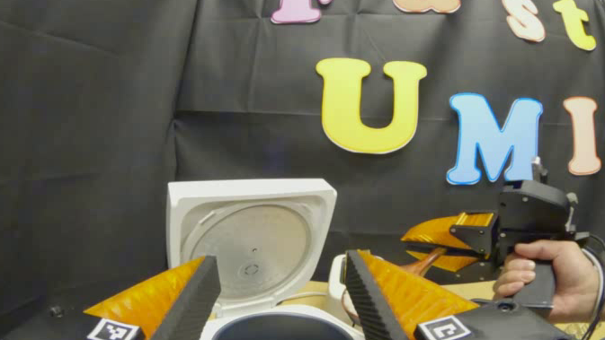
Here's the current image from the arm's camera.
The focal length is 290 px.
Q1. The surface at (316, 219) vs the surface at (354, 204): is the first one nearer the camera? Return a boolean.
A1. true

Q2. Estimate depth: the surface at (339, 164). Use millimetres. Roughly is fine. Reply in plain English.
A2. I'd estimate 886 mm.

Q3. For my depth test, please say which of the surface at (137, 43) and the surface at (85, 227) is the farther object. Reply in plain English.
A3. The surface at (137, 43) is the more distant one.

Q4. Say how far the surface at (85, 227) is from the surface at (354, 204). Use millimetres. Roughly is fine. Reply in plain English.
A4. Straight line: 796 mm.

Q5. How far apart, point to point, are the surface at (186, 85) and the surface at (339, 164) (millimetres)? Roughly is fine. Reply in plain English.
A5. Estimated: 636 mm.

Q6. What's the range from the camera to the surface at (420, 168) (millimetres)? Roughly is fine. Reply in plain English.
A6. Estimated at 839 mm.

